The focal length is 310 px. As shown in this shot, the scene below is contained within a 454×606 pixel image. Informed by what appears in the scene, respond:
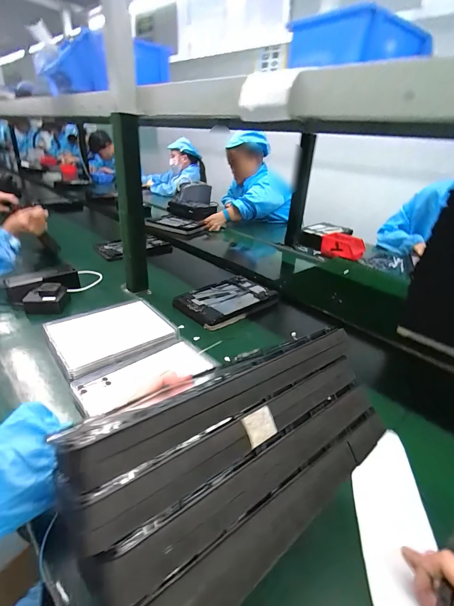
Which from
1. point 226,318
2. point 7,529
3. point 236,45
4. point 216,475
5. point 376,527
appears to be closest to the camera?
point 216,475

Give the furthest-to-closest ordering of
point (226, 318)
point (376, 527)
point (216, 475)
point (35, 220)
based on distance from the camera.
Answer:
point (35, 220), point (226, 318), point (376, 527), point (216, 475)

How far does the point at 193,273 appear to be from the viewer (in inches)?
40.48

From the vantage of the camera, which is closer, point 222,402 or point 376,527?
point 222,402

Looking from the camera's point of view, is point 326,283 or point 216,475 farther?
point 326,283

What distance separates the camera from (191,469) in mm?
186

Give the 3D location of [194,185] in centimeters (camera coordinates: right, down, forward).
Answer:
(-18.3, -65.5, 174.1)

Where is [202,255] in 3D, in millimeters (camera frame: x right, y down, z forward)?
(-88, -171, 1111)

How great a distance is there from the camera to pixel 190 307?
0.721 meters

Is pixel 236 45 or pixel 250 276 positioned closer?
pixel 250 276

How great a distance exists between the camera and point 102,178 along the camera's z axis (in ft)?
7.271

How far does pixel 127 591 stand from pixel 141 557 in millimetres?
14

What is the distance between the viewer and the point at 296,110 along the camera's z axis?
15.94 inches

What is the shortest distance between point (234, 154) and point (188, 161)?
0.643 m

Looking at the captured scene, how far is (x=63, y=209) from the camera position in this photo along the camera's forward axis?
5.261 feet

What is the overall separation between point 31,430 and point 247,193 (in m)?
1.362

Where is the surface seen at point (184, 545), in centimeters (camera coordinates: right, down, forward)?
(-2.3, 13.2, 16.9)

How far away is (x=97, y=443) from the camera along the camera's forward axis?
161 mm

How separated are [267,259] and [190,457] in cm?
139.6

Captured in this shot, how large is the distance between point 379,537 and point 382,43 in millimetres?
840

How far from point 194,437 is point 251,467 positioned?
0.047 metres

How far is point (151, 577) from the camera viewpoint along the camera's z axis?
0.156 meters

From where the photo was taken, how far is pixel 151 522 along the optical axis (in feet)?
0.544
